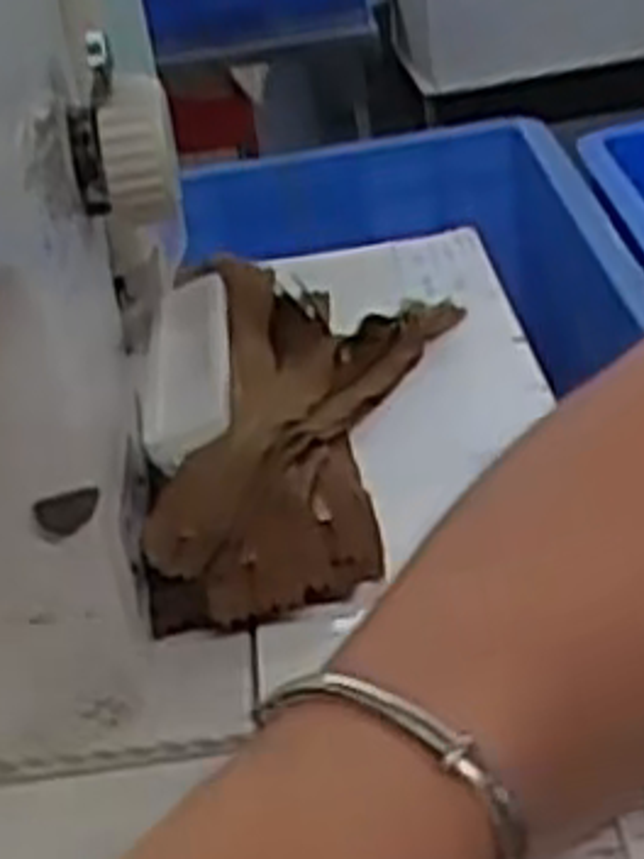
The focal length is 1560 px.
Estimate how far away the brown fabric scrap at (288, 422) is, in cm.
54.7
